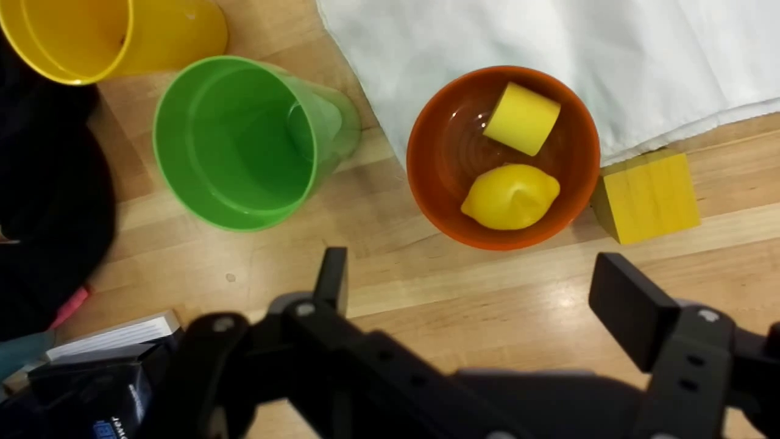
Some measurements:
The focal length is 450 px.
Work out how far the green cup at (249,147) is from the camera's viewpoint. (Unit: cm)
It's about 30.5 centimetres away.
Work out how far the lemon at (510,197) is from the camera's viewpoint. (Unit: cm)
It's about 28.5 centimetres away.
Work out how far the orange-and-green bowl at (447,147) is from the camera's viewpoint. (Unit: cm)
It's about 32.6 centimetres away.
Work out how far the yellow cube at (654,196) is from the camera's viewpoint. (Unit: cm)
It's about 29.1 centimetres away.
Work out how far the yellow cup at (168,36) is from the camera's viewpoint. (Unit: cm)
It's about 27.9 centimetres away.
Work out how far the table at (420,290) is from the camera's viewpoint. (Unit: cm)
It's about 39.0 centimetres away.
